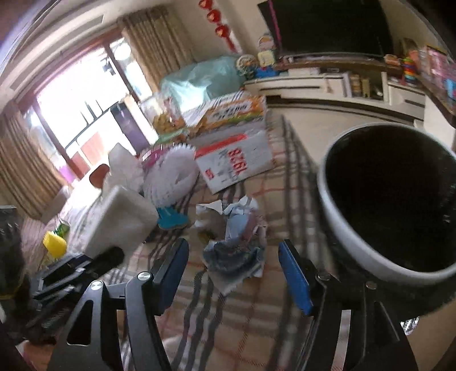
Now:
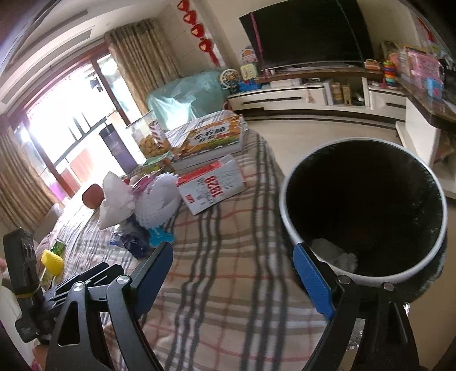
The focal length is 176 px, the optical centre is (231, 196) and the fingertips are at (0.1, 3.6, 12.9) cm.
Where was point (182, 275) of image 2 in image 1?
[196, 264]
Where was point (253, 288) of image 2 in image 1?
[286, 284]
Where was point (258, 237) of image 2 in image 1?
[293, 222]
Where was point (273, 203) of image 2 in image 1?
[308, 182]
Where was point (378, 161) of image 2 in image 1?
[412, 151]
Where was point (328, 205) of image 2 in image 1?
[359, 192]
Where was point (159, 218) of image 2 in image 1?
[171, 196]
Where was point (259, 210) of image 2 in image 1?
[293, 190]
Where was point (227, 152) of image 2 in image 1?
[250, 128]
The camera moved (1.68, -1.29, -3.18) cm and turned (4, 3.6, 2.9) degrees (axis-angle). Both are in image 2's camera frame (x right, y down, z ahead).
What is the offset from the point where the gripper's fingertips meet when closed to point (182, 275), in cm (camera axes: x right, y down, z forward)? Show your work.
Match in image 1: (196, 264)
Lens distortion: too large to triangulate
Depth ≈ 18.3 cm
Right of the camera ≈ -5.7 cm
Down from the camera ≈ 9.2 cm
From the fingertips = (right, down, depth) - fingertips = (-5.7, 9.2, 18.3) - (0.1, 3.6, 12.9) = (-5.8, 5.6, 5.4) cm
Between the fingers? no
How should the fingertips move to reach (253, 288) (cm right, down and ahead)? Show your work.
Match in image 1: (286, 284)
Lens distortion: too large to triangulate
Depth ≈ 14.2 cm
Right of the camera ≈ 2.0 cm
Down from the camera ≈ 8.3 cm
From the fingertips = (right, down, depth) - fingertips = (2.0, 8.3, 14.2) - (0.1, 3.6, 12.9) = (1.9, 4.7, 1.3) cm
Between the fingers? no
